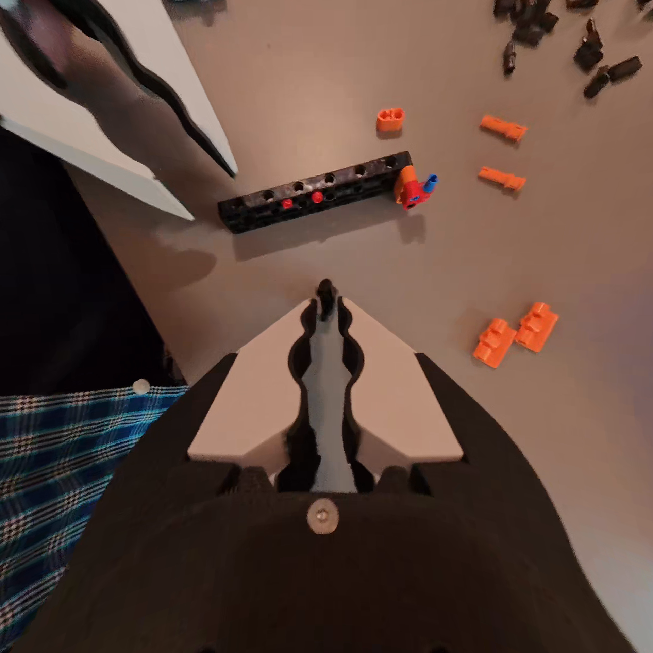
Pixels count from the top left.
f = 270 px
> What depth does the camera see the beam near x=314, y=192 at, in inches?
6 in
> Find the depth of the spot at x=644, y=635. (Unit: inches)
6 in
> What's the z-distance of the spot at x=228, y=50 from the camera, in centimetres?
17 cm
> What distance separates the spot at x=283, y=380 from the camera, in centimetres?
8 cm
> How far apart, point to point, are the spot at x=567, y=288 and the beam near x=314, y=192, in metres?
0.15 m
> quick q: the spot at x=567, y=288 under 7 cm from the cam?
no
